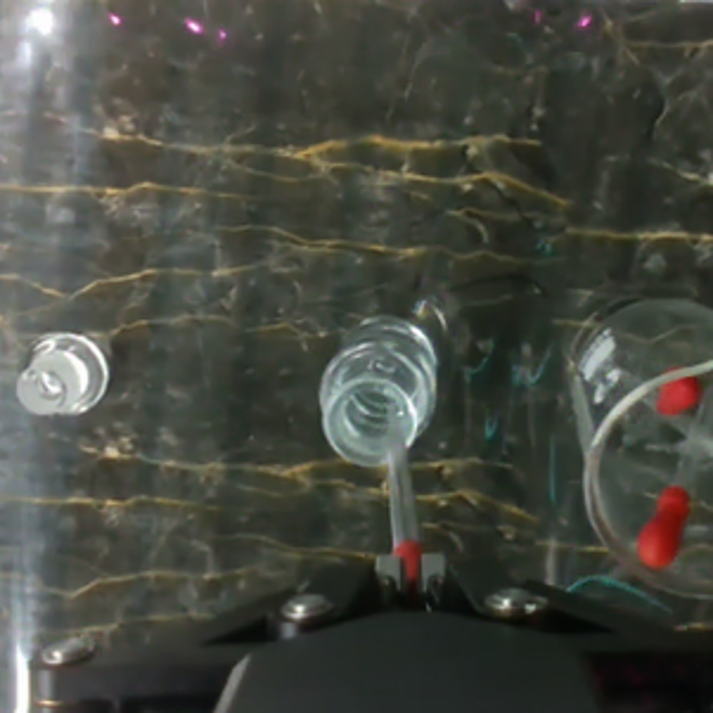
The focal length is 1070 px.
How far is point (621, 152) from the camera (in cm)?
44.6
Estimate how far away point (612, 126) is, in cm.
44.4
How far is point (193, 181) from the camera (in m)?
0.46
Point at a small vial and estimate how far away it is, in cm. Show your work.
Position in the image: (60, 384)
Edges: (62, 335), (62, 413)
Size in pixels = 413 − 335 = 78 px
Real size ≈ 3.5 cm
Distance = focal length × real size / size in pixels = 1070 × 3.5 / 78 = 48.0 cm
